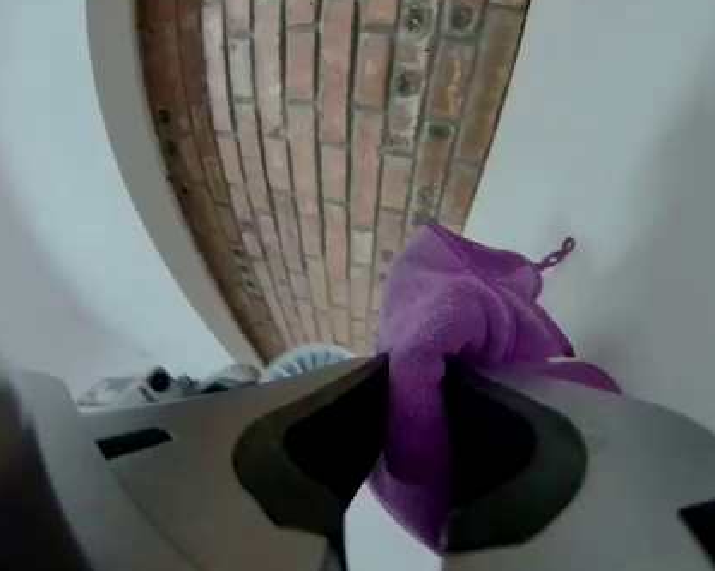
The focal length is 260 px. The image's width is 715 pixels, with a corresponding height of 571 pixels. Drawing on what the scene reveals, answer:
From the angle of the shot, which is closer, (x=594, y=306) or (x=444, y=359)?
(x=444, y=359)

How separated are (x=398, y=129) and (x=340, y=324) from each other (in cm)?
64.3

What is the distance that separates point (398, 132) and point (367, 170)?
0.091 meters

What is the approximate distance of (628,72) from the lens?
0.068 meters

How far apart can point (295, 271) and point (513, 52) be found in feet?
2.220

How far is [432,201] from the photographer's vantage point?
0.444m

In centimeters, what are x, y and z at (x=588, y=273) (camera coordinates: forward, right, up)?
(13.4, 15.6, 0.1)

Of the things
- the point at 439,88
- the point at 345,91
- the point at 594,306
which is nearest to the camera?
the point at 594,306

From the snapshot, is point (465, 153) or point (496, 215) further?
point (465, 153)

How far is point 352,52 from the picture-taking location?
28.5 cm

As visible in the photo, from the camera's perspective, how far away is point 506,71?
0.241 m

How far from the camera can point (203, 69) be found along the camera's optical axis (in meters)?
0.353

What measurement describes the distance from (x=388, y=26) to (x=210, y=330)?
2.994 feet

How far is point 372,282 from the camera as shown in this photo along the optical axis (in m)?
0.662

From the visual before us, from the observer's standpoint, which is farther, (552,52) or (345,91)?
(345,91)

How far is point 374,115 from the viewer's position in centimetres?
35.2

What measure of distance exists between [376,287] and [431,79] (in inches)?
19.42

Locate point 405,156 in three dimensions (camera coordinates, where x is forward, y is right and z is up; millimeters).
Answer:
(392, 76, 214)

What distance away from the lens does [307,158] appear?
1.456 ft

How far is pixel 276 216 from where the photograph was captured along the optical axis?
57.5 centimetres

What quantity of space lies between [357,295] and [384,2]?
25.38 inches

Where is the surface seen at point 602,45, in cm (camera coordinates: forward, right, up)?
(7.9, 16.9, 16.5)

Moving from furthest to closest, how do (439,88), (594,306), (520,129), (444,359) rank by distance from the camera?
(439,88) → (520,129) → (594,306) → (444,359)
